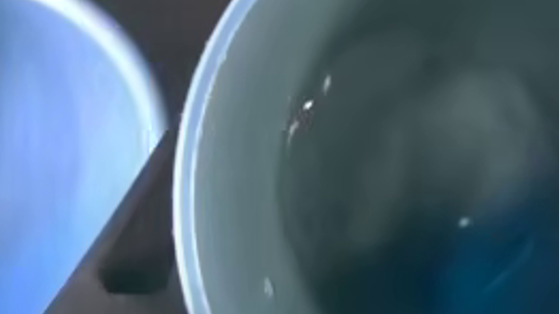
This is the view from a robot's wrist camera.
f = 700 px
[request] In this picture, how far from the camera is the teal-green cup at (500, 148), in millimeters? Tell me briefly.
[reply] Approximately 133mm.
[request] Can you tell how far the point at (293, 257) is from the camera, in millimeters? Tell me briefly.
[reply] Close to 121mm.
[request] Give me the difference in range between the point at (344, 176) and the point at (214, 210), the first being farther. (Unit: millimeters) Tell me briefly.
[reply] Approximately 52mm.
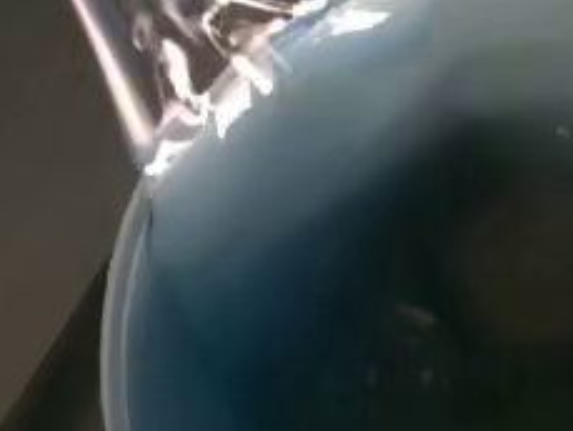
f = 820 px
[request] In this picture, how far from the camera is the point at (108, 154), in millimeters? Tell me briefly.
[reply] Approximately 383mm.
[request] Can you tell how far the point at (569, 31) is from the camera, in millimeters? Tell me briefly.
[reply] Close to 82mm.
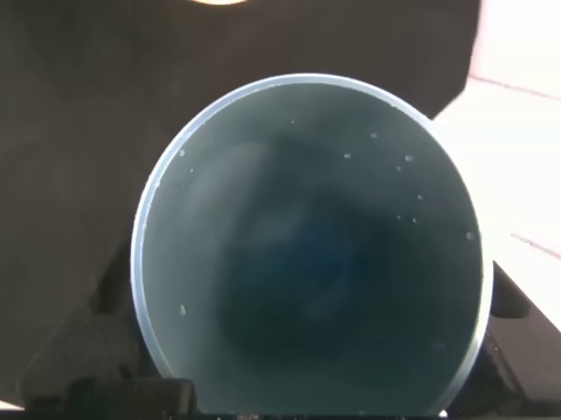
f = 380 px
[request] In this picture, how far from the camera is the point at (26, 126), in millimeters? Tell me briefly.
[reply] Approximately 192mm.
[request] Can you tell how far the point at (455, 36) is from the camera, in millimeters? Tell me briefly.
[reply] Close to 438mm.
